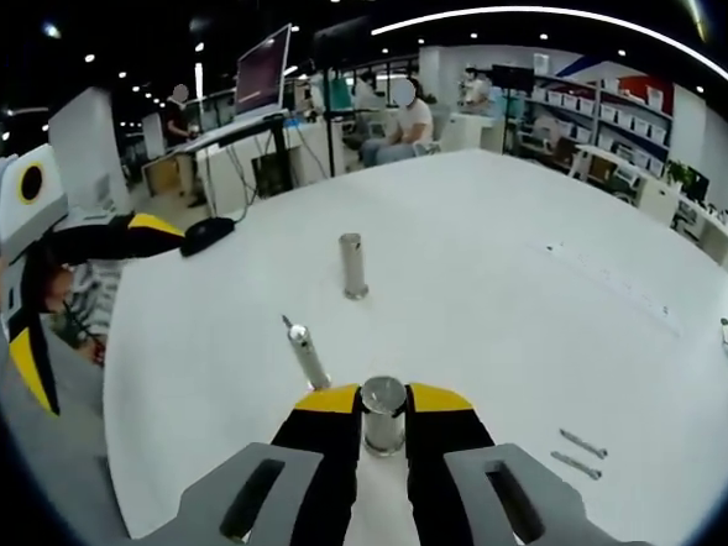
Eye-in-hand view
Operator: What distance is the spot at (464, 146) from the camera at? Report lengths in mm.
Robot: 2850mm
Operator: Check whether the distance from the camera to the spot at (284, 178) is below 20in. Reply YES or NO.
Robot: NO
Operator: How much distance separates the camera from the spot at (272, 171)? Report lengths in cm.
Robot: 225.6cm
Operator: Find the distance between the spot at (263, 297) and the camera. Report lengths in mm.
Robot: 276mm
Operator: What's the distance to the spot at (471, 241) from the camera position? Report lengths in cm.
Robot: 33.6cm
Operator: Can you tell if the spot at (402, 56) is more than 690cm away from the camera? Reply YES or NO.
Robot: NO
